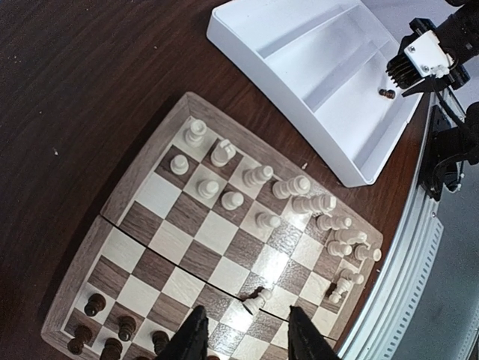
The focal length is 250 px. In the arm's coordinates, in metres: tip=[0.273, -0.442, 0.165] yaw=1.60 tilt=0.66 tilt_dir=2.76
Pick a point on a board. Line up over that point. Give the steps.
Board: at (174, 249)
Where the gripper would land: (205, 269)
Gap right in the image ≈ -0.028 m
Gap up in the image ≈ 0.018 m
Image right, in the arm's axes = (cos(yaw), sin(yaw)) = (cos(1.60), sin(1.60)) = (-0.029, 1.000)
Image up, in the arm's axes = (-sin(yaw), cos(yaw)) = (-1.000, -0.029)
Move = gap right · image right + gap up · image up = -0.028 · (-0.029, 1.000) + 0.018 · (-1.000, -0.029) = (-0.017, -0.029) m
New position = tip + move = (0.273, -0.442) + (-0.017, -0.029) = (0.256, -0.471) m
Distance to move = √((-0.017)² + (-0.029)²) = 0.034 m
Lined up to begin with (within 0.02 m)? 0.034 ≥ 0.02, so no
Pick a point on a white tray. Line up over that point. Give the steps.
White tray: at (316, 55)
Where the gripper would land: (205, 269)
Gap right in the image ≈ 0.143 m
Gap up in the image ≈ 0.271 m
Image right, in the arm's axes = (cos(yaw), sin(yaw)) = (cos(1.60), sin(1.60)) = (-0.029, 1.000)
Image up, in the arm's axes = (-sin(yaw), cos(yaw)) = (-1.000, -0.029)
Move = gap right · image right + gap up · image up = 0.143 · (-0.029, 1.000) + 0.271 · (-1.000, -0.029) = (-0.275, 0.135) m
New position = tip + move = (0.273, -0.442) + (-0.275, 0.135) = (-0.002, -0.307) m
Distance to move = √((-0.275)² + 0.135²) = 0.306 m
Lined up to begin with (within 0.02 m)? 0.306 ≥ 0.02, so no
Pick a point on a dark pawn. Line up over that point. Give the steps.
Dark pawn: at (97, 303)
Where the gripper would land: (205, 269)
Gap right in the image ≈ -0.095 m
Gap up in the image ≈ -0.030 m
Image right, in the arm's axes = (cos(yaw), sin(yaw)) = (cos(1.60), sin(1.60)) = (-0.029, 1.000)
Image up, in the arm's axes = (-sin(yaw), cos(yaw)) = (-1.000, -0.029)
Move = gap right · image right + gap up · image up = -0.095 · (-0.029, 1.000) + (-0.030) · (-1.000, -0.029) = (0.033, -0.094) m
New position = tip + move = (0.273, -0.442) + (0.033, -0.094) = (0.306, -0.536) m
Distance to move = √(0.033² + (-0.094)²) = 0.100 m
Lined up to begin with (within 0.02 m)? 0.100 ≥ 0.02, so no
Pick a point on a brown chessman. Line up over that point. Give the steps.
Brown chessman: at (127, 324)
Where the gripper would land: (205, 269)
Gap right in the image ≈ -0.070 m
Gap up in the image ≈ -0.050 m
Image right, in the arm's axes = (cos(yaw), sin(yaw)) = (cos(1.60), sin(1.60)) = (-0.029, 1.000)
Image up, in the arm's axes = (-sin(yaw), cos(yaw)) = (-1.000, -0.029)
Move = gap right · image right + gap up · image up = -0.070 · (-0.029, 1.000) + (-0.050) · (-1.000, -0.029) = (0.052, -0.069) m
New position = tip + move = (0.273, -0.442) + (0.052, -0.069) = (0.325, -0.511) m
Distance to move = √(0.052² + (-0.069)²) = 0.086 m
Lined up to begin with (within 0.02 m)? 0.086 ≥ 0.02, so no
